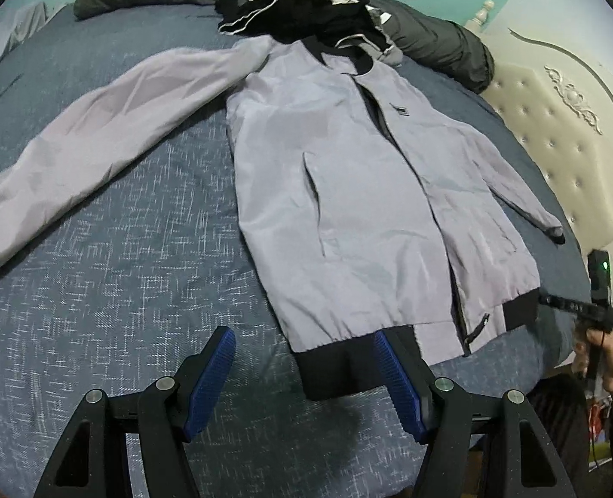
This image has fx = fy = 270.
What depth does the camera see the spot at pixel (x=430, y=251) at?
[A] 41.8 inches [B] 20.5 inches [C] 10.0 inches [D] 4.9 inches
C
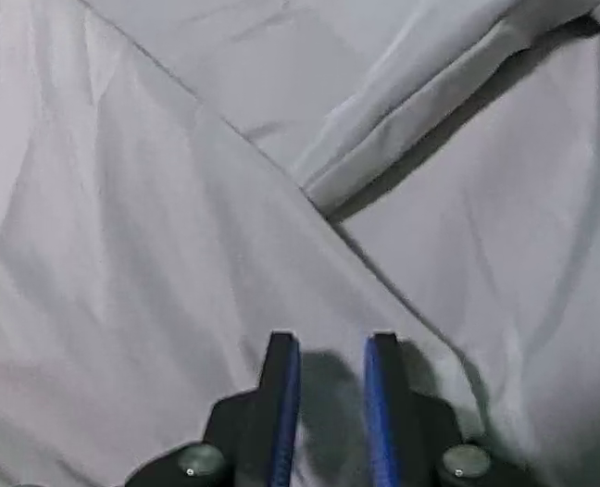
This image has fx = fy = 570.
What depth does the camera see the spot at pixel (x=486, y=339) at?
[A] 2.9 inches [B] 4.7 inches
B
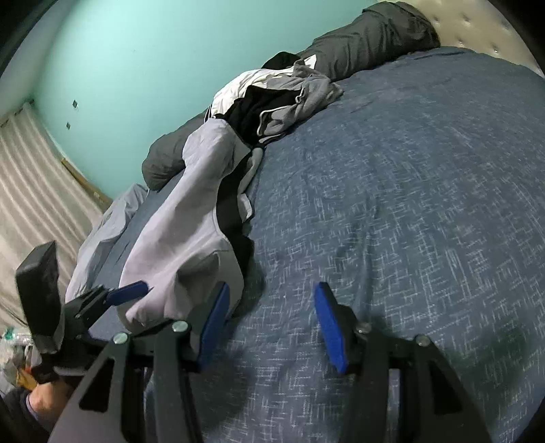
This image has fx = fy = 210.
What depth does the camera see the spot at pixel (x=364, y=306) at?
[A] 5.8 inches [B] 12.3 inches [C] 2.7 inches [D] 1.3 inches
A
